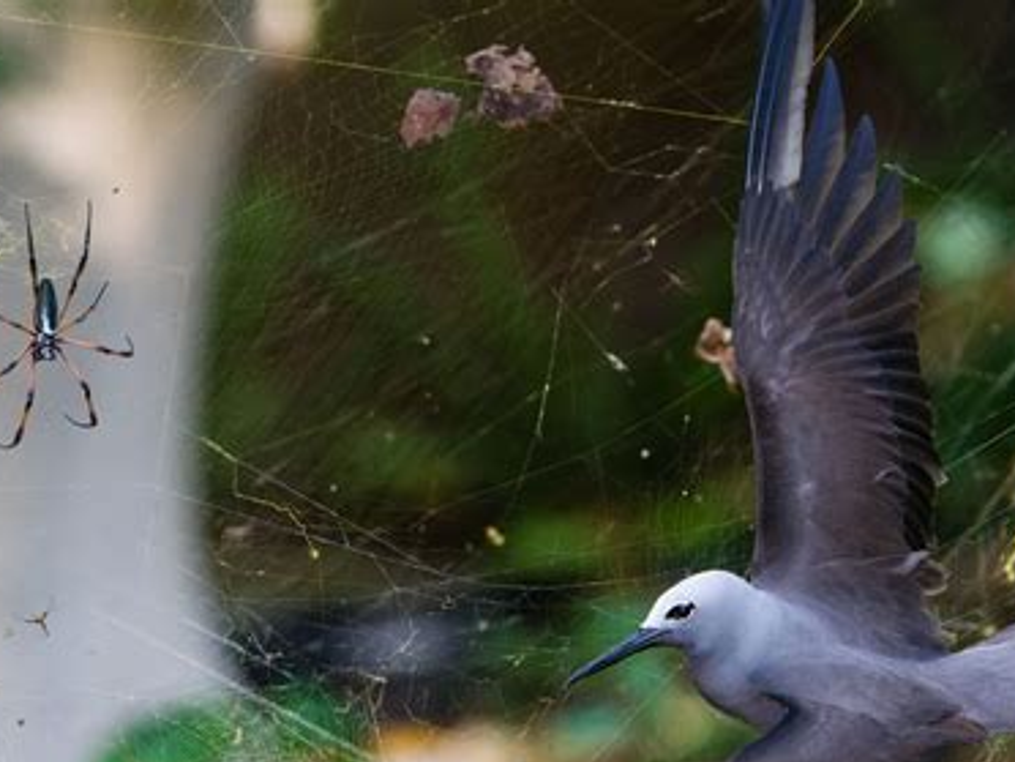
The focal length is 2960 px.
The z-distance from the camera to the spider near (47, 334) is 104.4 centimeters.
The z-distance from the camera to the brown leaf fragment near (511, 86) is 105.8 centimeters.
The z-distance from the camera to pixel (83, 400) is 105.5 centimeters.
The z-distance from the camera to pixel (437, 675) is 106.5 centimeters.
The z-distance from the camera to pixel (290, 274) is 105.3 centimeters.
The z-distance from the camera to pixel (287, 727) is 106.2 centimeters.
